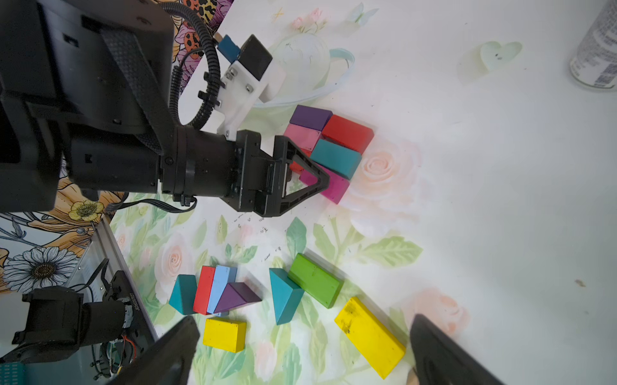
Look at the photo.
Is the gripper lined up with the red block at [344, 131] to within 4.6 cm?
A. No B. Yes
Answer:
A
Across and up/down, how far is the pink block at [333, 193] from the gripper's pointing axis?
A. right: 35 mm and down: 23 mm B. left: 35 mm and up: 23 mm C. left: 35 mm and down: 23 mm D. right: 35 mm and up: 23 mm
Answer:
A
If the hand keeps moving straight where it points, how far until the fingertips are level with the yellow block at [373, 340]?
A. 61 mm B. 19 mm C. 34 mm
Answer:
A
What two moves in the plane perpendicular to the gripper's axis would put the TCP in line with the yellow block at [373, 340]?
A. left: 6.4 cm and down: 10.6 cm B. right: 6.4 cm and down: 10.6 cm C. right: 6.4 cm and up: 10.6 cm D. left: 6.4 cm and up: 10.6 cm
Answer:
B
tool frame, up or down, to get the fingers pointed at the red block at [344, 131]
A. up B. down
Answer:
A
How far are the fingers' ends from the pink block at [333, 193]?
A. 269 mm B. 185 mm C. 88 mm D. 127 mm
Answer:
B
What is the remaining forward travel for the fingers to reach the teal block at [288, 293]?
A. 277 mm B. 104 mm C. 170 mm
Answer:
B
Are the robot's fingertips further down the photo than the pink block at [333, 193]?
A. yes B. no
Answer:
A
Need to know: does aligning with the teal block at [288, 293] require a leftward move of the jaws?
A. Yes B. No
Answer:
A
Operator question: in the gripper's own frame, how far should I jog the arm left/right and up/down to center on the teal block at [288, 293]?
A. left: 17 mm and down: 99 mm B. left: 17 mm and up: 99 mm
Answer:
A
